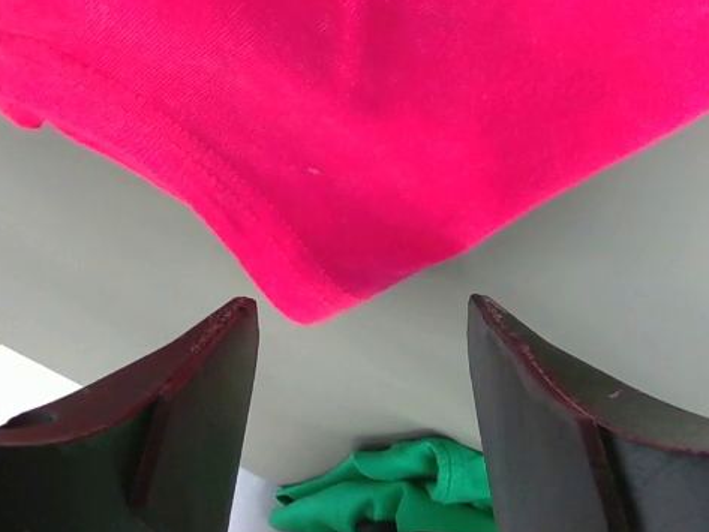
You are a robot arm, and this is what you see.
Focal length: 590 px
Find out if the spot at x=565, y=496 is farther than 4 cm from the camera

yes

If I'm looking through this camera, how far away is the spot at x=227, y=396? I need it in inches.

Roughly 4.6 in from the viewpoint.

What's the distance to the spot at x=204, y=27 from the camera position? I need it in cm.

About 12.0 cm.

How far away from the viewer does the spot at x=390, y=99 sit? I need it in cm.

Roughly 12.1 cm.

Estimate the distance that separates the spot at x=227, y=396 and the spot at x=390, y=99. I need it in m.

About 0.069 m apart.

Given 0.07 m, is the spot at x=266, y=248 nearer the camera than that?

no

